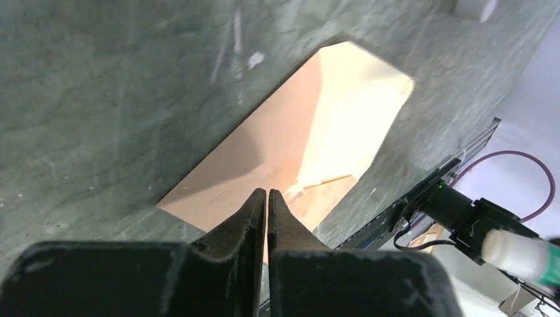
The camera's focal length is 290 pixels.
Prompt: Is 8.6 centimeters more than the distance from the fingertips to the glue stick? Write 1 for yes and 0 for no.
Response: 0

